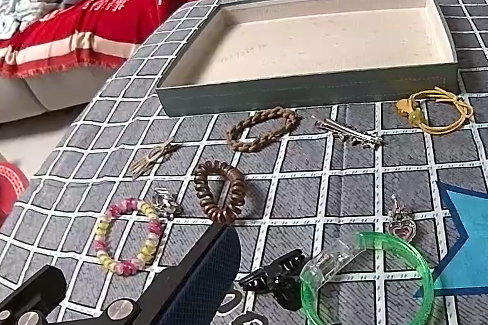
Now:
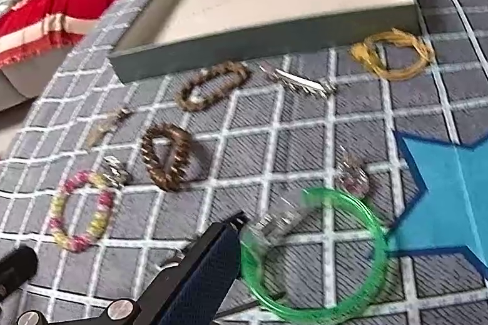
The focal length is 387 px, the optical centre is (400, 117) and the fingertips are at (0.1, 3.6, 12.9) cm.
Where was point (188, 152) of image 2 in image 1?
[243, 191]
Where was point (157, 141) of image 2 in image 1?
[211, 178]
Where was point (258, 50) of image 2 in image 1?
[305, 98]
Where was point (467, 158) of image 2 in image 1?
out of view
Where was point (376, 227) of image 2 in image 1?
[425, 268]
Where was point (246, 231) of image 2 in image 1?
[304, 268]
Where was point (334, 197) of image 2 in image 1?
[385, 241]
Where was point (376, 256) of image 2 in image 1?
[425, 294]
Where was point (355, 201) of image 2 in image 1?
[404, 244]
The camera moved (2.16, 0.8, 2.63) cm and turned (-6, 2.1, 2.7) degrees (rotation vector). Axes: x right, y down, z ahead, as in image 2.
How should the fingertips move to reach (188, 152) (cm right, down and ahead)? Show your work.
Same point in image 1: (243, 191)
Lens distortion: too large to triangulate
Depth by eye: about 22.1 cm
Right of the camera: about -13.6 cm
Down from the camera: about 2.3 cm
From the fingertips = (right, down, depth) - fingertips = (-13.6, 2.3, 22.1) - (0.1, 3.6, 12.9) = (-13.7, -1.3, 9.2) cm
If I closed now, would that point be between the fingertips? no
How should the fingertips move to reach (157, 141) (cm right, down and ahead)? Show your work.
Same point in image 1: (211, 178)
Lens distortion: too large to triangulate
Depth by eye: about 24.9 cm
Right of the camera: about -18.3 cm
Down from the camera: about 1.8 cm
From the fingertips = (right, down, depth) - fingertips = (-18.3, 1.8, 24.9) - (0.1, 3.6, 12.9) = (-18.4, -1.8, 12.0) cm
If I closed now, would that point be between the fingertips? no
